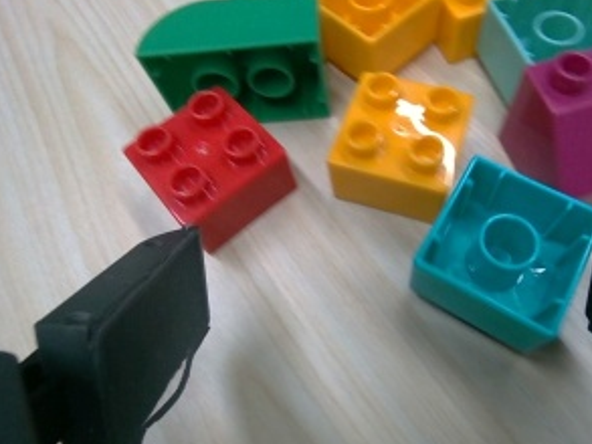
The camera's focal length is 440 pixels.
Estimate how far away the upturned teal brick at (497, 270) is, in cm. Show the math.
Physical size ≈ 3.7 cm
Endpoints: (473, 325), (538, 181)
Size in the image = √((538 - 473)² + (325 - 181)²) = 158 px
Distance from the camera = focal length · physical size / size in the image = 440 · 3.7 / 158 = 10.3 cm
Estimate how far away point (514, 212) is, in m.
0.110
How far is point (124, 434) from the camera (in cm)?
6.1
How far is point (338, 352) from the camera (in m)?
0.107
